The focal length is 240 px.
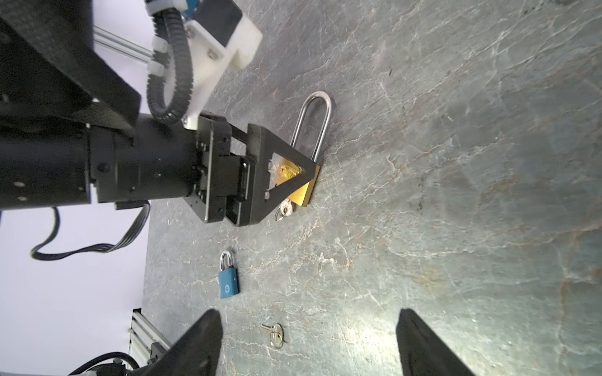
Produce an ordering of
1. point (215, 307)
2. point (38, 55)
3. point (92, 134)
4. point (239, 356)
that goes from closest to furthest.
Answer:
point (38, 55), point (92, 134), point (239, 356), point (215, 307)

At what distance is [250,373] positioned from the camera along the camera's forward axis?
0.311 meters

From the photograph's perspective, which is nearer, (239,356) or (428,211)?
(428,211)

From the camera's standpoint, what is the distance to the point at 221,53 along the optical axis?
0.560 feet

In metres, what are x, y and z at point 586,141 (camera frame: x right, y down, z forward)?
(0.156, -0.024, 0.126)

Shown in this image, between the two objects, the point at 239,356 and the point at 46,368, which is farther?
the point at 46,368

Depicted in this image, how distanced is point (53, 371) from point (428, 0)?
98.6 cm

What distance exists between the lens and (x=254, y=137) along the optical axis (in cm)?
16.6

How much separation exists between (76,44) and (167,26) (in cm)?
5.1

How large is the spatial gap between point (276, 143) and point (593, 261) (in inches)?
7.49

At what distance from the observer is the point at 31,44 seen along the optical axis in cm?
9.4

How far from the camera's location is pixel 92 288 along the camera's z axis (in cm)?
65.2

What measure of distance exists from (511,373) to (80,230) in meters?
0.853

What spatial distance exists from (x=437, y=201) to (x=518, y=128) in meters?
0.064

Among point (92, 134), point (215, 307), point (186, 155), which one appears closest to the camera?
point (92, 134)

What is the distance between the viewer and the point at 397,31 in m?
0.212

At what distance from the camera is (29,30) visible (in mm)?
91

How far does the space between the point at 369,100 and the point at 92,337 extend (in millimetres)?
866

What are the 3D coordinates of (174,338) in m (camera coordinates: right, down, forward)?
(-0.252, 0.281, 0.496)

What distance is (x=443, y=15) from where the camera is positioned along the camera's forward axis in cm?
18.5

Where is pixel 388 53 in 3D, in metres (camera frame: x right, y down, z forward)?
(0.080, -0.114, 0.216)

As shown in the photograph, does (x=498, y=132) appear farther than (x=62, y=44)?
Yes

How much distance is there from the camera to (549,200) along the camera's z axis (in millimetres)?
134
